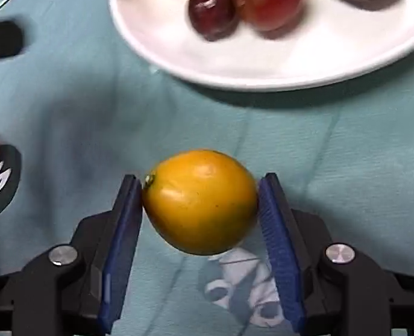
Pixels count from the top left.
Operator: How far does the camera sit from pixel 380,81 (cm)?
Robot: 17.4
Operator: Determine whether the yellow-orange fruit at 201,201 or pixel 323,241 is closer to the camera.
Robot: pixel 323,241
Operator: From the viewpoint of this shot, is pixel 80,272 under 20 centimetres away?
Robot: Yes.
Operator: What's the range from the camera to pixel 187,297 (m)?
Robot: 0.178
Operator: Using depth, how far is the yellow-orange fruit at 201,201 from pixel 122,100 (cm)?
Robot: 13.8
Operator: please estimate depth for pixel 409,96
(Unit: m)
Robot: 0.166
